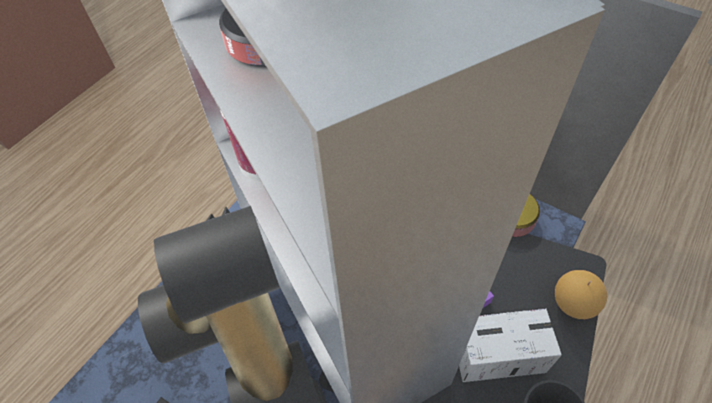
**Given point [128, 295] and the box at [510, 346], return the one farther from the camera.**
Point [128, 295]

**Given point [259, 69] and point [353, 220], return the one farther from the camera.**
Point [259, 69]

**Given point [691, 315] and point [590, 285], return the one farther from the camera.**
Point [691, 315]

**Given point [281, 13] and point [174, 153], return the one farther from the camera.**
Point [174, 153]

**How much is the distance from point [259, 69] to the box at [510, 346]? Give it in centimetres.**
49 centimetres

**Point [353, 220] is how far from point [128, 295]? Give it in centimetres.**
152 centimetres

